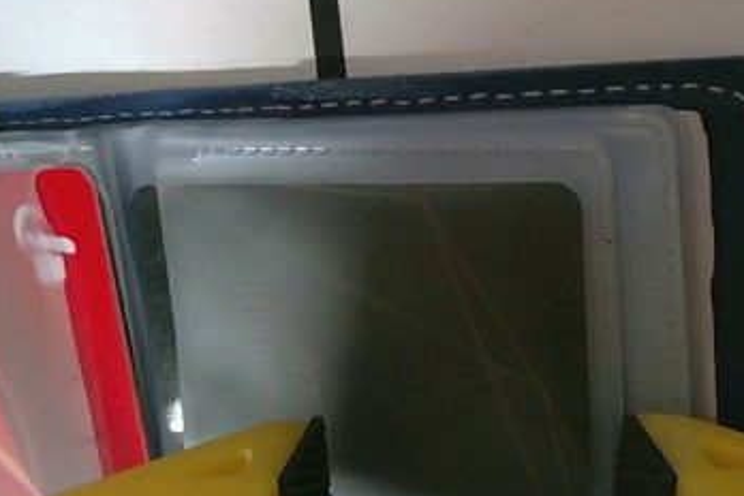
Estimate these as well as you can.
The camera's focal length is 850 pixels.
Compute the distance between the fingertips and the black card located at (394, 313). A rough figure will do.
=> ~2 centimetres.
